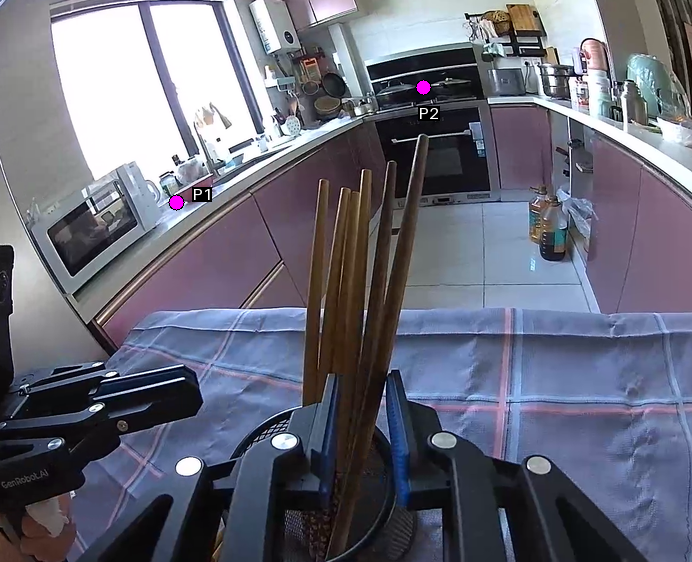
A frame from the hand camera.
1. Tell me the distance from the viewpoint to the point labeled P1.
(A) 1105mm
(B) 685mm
A
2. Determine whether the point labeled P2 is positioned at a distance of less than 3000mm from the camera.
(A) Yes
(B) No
A
